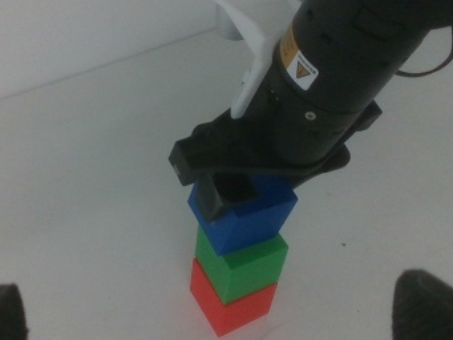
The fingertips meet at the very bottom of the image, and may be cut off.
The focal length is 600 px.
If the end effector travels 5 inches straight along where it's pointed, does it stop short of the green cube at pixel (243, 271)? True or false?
true
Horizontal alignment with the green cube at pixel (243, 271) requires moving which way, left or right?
My answer: right.
